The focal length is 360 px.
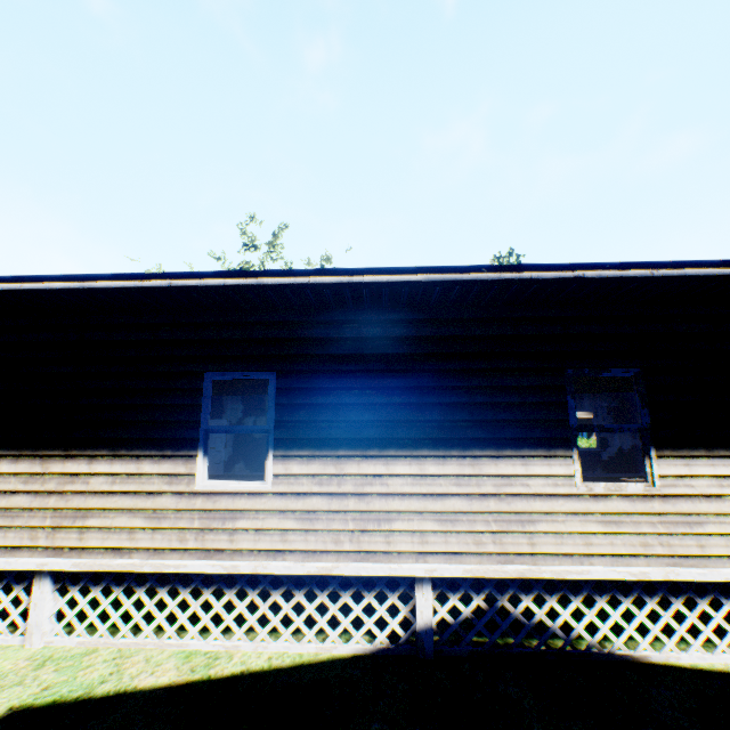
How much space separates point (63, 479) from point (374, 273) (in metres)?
5.10

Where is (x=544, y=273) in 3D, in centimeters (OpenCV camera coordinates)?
(195, -100, 396)

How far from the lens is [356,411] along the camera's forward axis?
501 centimetres

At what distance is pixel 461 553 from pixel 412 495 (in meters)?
0.92

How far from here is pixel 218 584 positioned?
4.78 metres

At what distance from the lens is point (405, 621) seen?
532cm

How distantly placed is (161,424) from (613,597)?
767cm

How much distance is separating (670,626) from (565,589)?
6.80 ft

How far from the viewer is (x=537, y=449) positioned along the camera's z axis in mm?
4812

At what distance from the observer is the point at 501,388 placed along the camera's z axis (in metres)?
4.98

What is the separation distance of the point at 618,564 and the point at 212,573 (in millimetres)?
5161

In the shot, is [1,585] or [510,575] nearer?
[510,575]

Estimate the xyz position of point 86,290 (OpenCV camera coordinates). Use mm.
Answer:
(-3259, -873, 4266)

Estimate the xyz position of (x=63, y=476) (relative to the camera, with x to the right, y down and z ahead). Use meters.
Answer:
(-4.17, 1.54, 5.05)

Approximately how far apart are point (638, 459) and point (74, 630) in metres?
17.2

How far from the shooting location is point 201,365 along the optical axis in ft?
17.2

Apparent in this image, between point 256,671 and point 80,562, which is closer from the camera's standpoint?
point 256,671

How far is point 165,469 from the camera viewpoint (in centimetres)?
500

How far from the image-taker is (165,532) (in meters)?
4.85

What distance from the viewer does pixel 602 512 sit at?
4641 millimetres
